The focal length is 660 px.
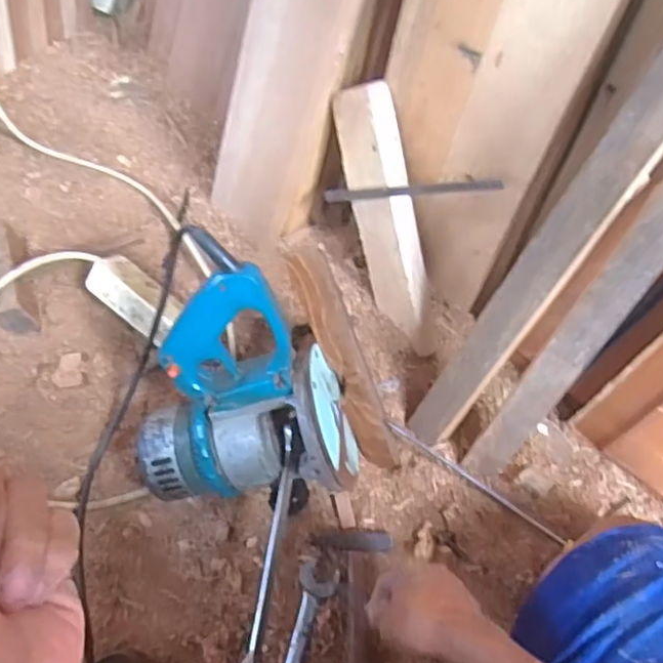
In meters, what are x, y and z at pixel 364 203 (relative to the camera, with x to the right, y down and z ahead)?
(0.040, -0.154, 0.800)

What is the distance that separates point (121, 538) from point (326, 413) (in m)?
0.304

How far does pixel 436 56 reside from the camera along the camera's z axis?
2.298ft

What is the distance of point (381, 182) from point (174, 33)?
51.0 cm

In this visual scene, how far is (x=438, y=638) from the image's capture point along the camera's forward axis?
1.720 ft

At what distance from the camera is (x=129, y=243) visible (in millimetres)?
909

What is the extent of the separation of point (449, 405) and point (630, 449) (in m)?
0.211

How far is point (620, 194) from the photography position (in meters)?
0.558

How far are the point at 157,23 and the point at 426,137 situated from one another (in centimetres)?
58.0

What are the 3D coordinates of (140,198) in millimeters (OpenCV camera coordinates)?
(-274, -192, 959)

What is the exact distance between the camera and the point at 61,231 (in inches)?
36.44

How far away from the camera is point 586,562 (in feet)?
2.042

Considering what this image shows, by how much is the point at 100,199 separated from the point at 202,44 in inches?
11.05

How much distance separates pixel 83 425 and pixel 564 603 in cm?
57.7

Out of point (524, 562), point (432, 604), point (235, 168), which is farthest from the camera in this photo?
point (235, 168)

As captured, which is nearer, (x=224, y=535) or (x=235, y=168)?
(x=224, y=535)

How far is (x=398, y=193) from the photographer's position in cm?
77.4

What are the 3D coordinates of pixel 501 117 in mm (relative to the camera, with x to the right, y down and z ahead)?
(177, -223, 690)

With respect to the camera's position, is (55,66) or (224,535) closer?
(224,535)

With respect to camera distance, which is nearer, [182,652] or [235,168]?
[182,652]

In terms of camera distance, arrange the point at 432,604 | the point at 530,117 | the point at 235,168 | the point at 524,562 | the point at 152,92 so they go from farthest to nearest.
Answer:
the point at 152,92 → the point at 235,168 → the point at 524,562 → the point at 530,117 → the point at 432,604

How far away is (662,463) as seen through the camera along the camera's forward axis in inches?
28.88

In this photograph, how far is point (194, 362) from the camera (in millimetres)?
666
